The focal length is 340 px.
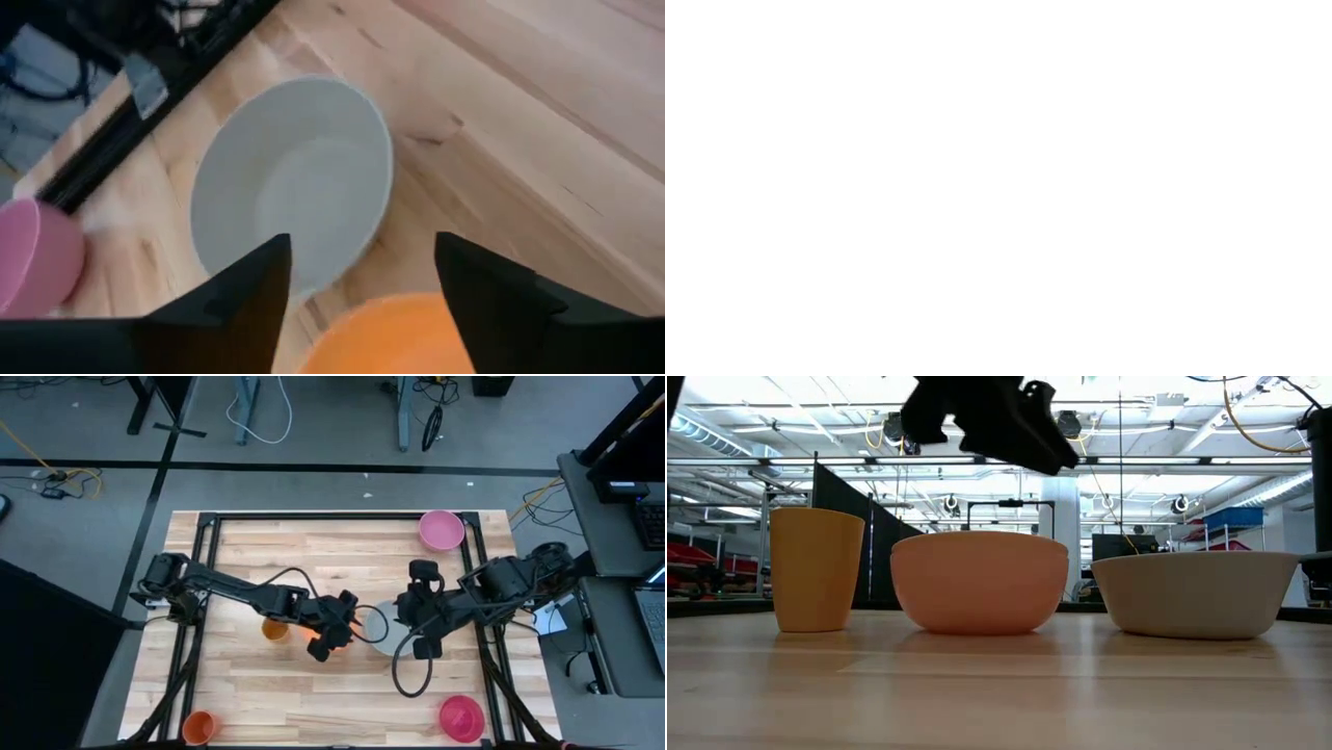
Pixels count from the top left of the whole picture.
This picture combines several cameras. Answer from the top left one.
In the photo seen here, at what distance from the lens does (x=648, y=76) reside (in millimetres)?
211

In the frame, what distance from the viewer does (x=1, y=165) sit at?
39.97 inches

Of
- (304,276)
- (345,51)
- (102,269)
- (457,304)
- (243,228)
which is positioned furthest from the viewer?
(102,269)

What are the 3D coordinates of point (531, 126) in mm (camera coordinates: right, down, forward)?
(137, -45, 233)

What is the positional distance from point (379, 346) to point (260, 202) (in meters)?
0.179

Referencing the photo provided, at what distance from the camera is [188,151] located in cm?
39.7

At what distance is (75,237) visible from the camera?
0.398m

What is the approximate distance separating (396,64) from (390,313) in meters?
0.219

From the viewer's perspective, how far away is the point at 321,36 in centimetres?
36.0

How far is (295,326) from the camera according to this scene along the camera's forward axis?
0.864ft

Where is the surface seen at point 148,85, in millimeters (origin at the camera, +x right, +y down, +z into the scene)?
(-249, -140, 447)

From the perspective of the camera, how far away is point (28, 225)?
1.344 feet

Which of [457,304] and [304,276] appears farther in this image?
[304,276]

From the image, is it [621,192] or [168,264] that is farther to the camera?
[168,264]

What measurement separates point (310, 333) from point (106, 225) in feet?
1.077

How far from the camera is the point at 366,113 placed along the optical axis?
9.66 inches

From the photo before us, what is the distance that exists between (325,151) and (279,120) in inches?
1.98
